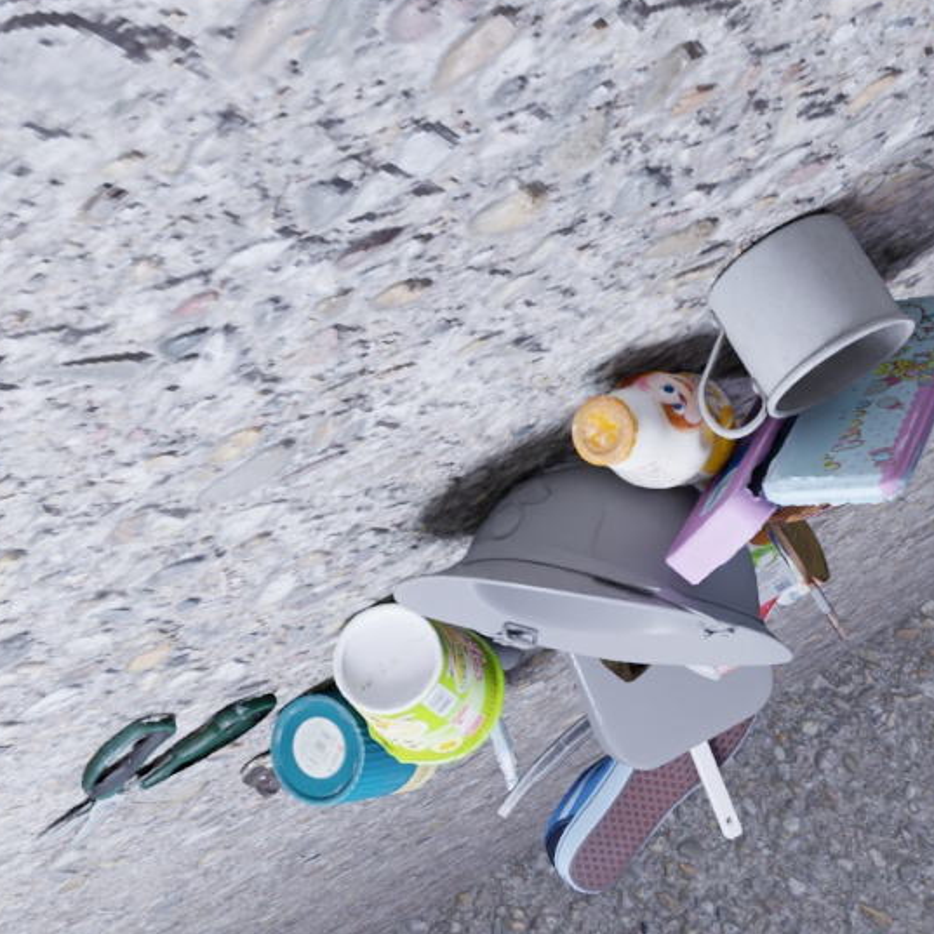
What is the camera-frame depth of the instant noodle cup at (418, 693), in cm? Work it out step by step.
Edges: (334, 680), (505, 680)
Actual span across the line of sight ≈ 11.0 cm
Span in the image = 505 - 334 = 171 px
Focal length ≈ 1600 px
Distance = focal length * actual span / span in the image = 1600 * 11.0 / 171 = 102.9 cm
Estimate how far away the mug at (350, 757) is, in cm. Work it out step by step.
Edges: (273, 768), (431, 769)
Actual span across the line of sight ≈ 11.2 cm
Span in the image = sqrt((431 - 273)^2 + (769 - 768)^2) = 158 px
Distance = focal length * actual span / span in the image = 1600 * 11.2 / 158 = 113.4 cm
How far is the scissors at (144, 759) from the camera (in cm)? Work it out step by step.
Edges: (38, 835), (269, 693)
Actual span across the line of sight ≈ 17.8 cm
Span in the image = sqrt((269 - 38)^2 + (835 - 693)^2) = 271 px
Distance = focal length * actual span / span in the image = 1600 * 17.8 / 271 = 105.1 cm
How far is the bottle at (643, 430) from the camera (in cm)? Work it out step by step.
Edges: (571, 422), (736, 422)
Actual span across the line of sight ≈ 8.8 cm
Span in the image = 736 - 571 = 165 px
Distance = focal length * actual span / span in the image = 1600 * 8.8 / 165 = 85.3 cm
